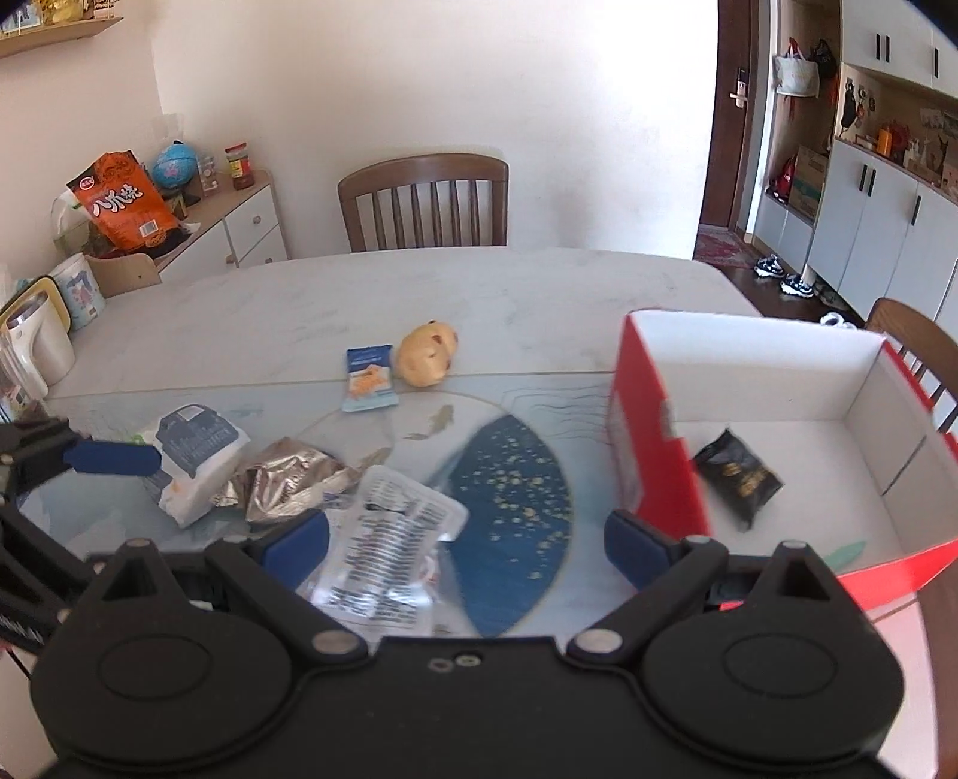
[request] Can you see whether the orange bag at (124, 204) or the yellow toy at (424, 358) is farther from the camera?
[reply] The orange bag.
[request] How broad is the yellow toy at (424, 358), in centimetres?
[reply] 4.6 cm.
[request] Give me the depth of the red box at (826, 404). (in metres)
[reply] 0.321 m.
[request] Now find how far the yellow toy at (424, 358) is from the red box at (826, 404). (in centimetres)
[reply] 37.9 cm.
